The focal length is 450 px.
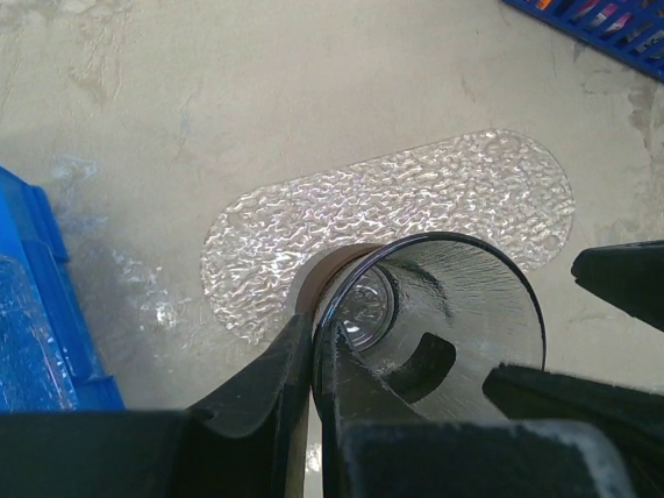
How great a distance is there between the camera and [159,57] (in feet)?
1.087

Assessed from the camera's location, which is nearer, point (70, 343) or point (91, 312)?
point (70, 343)

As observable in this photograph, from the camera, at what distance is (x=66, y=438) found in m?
0.033

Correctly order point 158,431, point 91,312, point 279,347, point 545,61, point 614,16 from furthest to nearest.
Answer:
1. point 545,61
2. point 614,16
3. point 91,312
4. point 279,347
5. point 158,431

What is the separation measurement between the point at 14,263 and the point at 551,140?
374 mm

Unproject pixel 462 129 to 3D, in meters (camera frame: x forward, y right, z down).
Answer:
(0.359, 0.104, -0.095)

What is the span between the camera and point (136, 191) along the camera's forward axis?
1.027 ft

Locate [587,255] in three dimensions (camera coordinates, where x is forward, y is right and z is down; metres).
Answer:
(0.146, 0.084, 0.002)

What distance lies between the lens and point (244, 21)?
0.346 meters

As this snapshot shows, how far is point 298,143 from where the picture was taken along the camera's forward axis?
0.336 metres

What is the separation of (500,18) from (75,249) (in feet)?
1.243

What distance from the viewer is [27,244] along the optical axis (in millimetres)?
228

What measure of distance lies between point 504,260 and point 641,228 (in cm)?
30.0

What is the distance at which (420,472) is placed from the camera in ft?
0.102

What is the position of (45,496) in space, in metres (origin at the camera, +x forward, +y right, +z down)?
(0.030, -0.019, 0.016)

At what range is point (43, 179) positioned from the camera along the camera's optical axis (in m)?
0.305

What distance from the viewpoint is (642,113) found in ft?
1.273

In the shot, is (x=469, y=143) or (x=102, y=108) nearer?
(x=102, y=108)

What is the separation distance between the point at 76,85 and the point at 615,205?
0.425m

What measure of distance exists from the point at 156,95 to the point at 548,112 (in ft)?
1.017

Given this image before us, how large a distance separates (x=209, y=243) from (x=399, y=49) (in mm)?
214

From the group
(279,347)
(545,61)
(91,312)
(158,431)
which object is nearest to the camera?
(158,431)

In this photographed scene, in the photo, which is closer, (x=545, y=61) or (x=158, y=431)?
(x=158, y=431)
